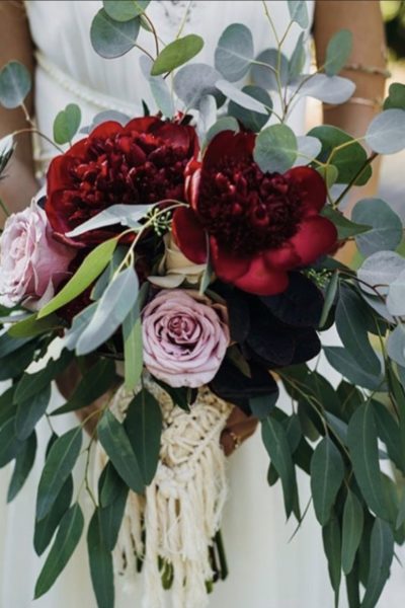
Measured across, the dark red peony at [252, 216] comes to 10 cm.
The span of the green eucalyptus leaf at [367, 458] along its longest direction is 8 cm.
In reality, the dusty pink rose at [183, 337] is 7 cm wide.
The maximum extent of the cream macrame wrap at [176, 502] is roughly 18 cm.
Out of the dark red peony at [252, 216] and the green foliage at [61, 549], the one further from the camera is the green foliage.
